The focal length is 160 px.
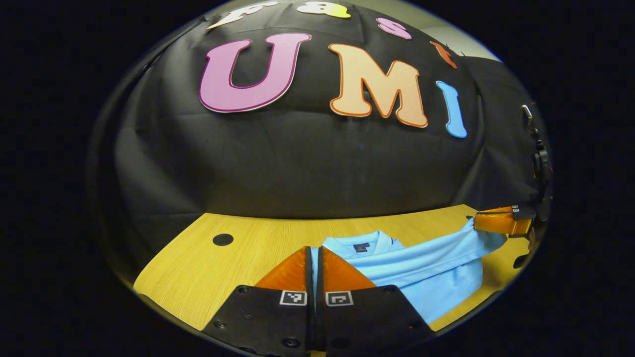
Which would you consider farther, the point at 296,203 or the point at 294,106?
the point at 296,203

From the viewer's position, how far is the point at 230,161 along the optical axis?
36.4 cm

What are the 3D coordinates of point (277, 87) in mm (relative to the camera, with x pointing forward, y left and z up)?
(317, 99, 265)

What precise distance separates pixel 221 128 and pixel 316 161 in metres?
0.271

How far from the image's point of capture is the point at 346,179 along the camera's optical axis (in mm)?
418

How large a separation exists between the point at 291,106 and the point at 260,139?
119mm

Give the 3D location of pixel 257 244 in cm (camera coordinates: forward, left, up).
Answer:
(32.1, 13.6, -16.0)

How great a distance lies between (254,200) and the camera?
1.340 ft

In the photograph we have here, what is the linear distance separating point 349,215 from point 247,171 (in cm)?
32.3

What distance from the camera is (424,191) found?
465 mm

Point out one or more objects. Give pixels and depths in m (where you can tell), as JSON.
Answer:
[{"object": "wooden table", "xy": [237, 268], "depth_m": 0.229}, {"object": "light blue polo shirt", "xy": [421, 273]}, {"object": "black cloth wall", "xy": [307, 163], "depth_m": 0.392}]

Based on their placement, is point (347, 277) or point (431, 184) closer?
point (347, 277)

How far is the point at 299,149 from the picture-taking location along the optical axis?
379 mm

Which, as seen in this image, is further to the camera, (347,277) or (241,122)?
(241,122)

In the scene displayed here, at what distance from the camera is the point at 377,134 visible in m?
0.388

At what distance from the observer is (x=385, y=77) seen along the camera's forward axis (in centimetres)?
33.4

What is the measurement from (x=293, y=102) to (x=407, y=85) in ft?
1.185

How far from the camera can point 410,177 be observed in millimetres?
440
